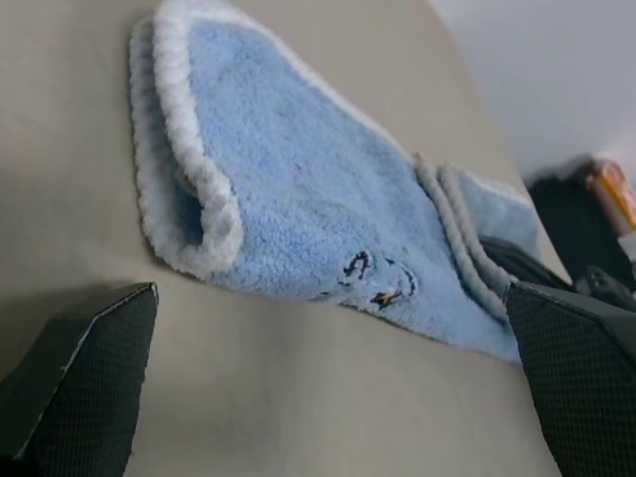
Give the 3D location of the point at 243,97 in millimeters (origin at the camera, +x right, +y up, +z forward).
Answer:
(-21, 40, 145)

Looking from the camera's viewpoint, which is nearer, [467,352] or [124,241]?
[124,241]

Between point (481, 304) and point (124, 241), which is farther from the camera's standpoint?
point (481, 304)

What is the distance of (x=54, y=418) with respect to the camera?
0.058 meters

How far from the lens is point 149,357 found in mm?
98

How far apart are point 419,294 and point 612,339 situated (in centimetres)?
11.9

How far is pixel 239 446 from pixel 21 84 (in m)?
0.088

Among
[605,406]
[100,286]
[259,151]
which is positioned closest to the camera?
[605,406]

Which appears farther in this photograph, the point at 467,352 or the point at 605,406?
the point at 467,352

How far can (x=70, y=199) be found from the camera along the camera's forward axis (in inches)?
3.84

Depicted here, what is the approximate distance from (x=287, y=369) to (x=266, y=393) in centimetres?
1.1

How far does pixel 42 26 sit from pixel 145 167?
0.039m

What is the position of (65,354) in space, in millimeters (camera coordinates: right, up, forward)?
(-32, -15, 63)

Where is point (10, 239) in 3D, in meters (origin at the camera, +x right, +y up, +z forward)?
(-0.053, 0.000, 0.084)

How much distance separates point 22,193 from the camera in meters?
0.090

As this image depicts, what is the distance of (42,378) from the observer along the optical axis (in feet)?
0.196

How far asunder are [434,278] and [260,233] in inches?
4.25

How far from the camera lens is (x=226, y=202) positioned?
11.0 cm

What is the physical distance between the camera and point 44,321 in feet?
0.273

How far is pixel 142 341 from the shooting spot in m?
0.090

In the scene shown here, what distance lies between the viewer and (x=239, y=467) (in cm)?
10.6

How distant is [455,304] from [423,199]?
0.061m

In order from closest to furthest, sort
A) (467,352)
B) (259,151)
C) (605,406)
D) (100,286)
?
(605,406) → (100,286) → (259,151) → (467,352)
